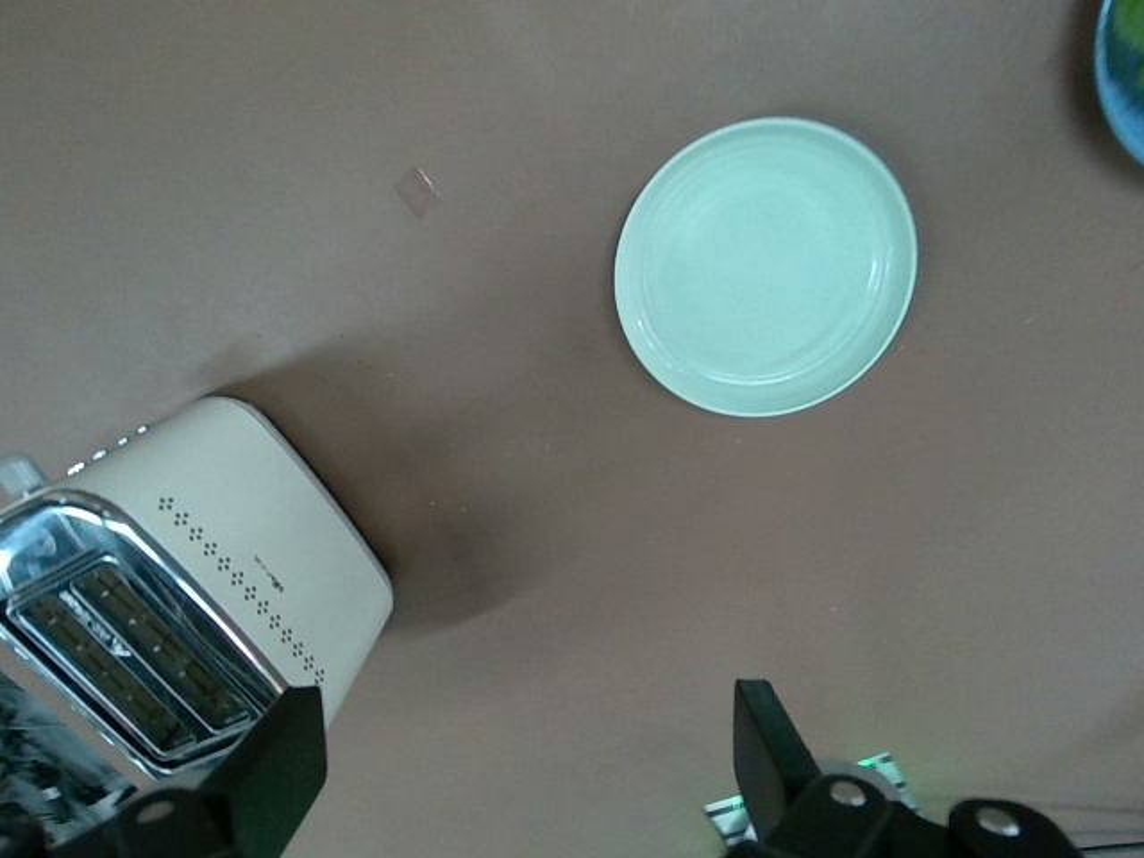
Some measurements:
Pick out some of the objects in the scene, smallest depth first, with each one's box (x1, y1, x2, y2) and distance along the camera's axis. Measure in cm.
1. white toaster: [0, 397, 393, 776]; 42.6 cm
2. light green plate: [615, 118, 917, 416]; 48.2 cm

